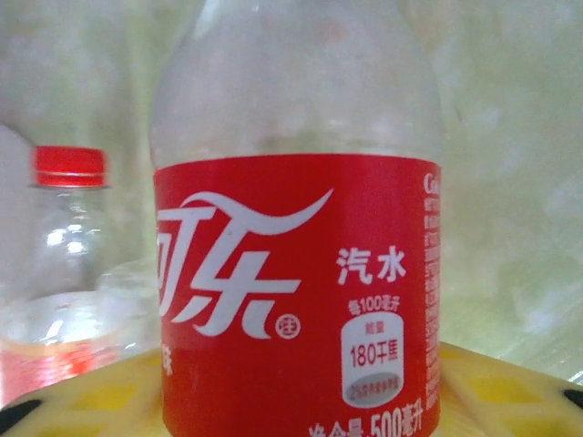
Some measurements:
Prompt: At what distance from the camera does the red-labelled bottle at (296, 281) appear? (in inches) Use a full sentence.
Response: The red-labelled bottle at (296, 281) appears at a camera distance of 2.1 inches.

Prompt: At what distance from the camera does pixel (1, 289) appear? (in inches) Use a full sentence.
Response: From the lens, pixel (1, 289) is about 6.7 inches away.

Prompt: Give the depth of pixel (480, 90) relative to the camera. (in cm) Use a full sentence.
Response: In camera coordinates, pixel (480, 90) has a depth of 11.6 centimetres.

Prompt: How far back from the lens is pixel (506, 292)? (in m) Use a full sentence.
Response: In camera coordinates, pixel (506, 292) has a depth of 0.119 metres.

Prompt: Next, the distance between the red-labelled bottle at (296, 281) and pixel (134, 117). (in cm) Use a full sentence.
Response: The red-labelled bottle at (296, 281) and pixel (134, 117) are 17.1 centimetres apart.

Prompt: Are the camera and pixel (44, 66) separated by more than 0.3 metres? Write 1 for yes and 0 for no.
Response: 0

